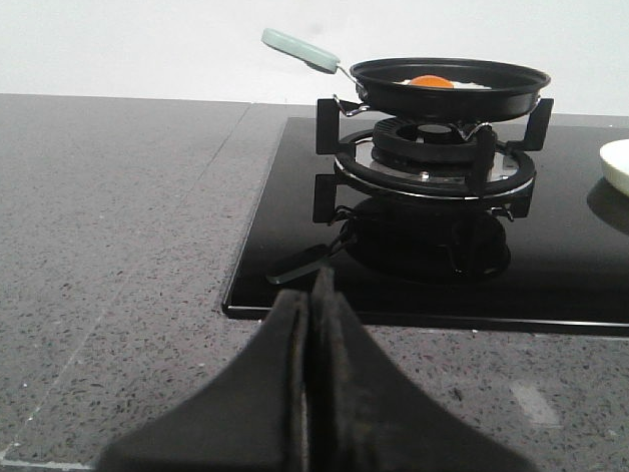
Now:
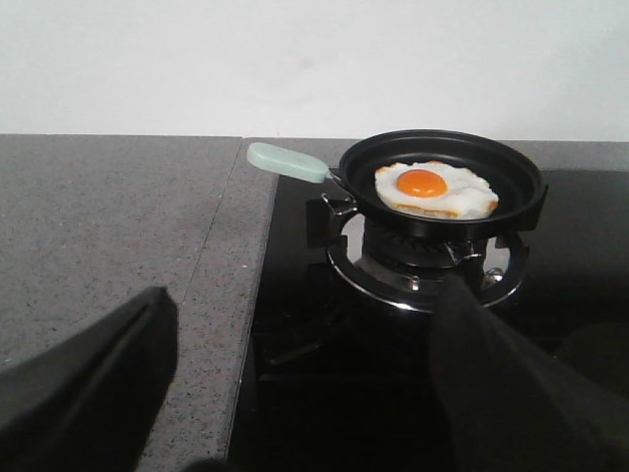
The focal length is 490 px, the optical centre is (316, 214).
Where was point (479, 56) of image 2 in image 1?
[480, 24]
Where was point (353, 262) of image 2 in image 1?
[361, 164]
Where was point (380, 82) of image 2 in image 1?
[385, 48]
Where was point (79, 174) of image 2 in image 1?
[89, 117]
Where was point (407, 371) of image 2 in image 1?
[418, 235]
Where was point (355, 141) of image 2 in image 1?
hidden
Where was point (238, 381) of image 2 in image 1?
[247, 234]
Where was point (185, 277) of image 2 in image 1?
[193, 177]
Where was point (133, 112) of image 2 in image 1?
[145, 74]
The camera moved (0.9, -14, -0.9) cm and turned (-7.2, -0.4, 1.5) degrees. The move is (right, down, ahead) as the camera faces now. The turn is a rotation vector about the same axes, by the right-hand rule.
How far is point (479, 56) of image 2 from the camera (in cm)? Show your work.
Match in image 1: (480, 24)
Lens distortion: small
With the camera's turn undone = (480, 24) rotated by (7.2, 0.4, -1.5) degrees = (488, -56)
Parallax in y = -56 - 56 = -112 px
Pixels from centre = -56 - 214 = -270 px
Depth = (focal length * move down - pixels from centre * move ahead) / parallax = (490 * (-14) - (-270) * (-0.9)) / (-112) = (-6860 - 243) / (-112) = -7103 / (-112) = 63.4 cm
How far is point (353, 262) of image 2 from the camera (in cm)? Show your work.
Match in image 1: (361, 164)
Lens distortion: small
With the camera's turn undone = (361, 164) rotated by (7.2, 0.4, -1.5) degrees = (363, 99)
Parallax in y = 99 - 262 = -163 px
Pixels from centre = 99 - 214 = -115 px
Depth = (focal length * move down - pixels from centre * move ahead) / parallax = (490 * (-14) - (-115) * (-0.9)) / (-163) = (-6860 - 103.5) / (-163) = -6963.5 / (-163) = 42.7 cm
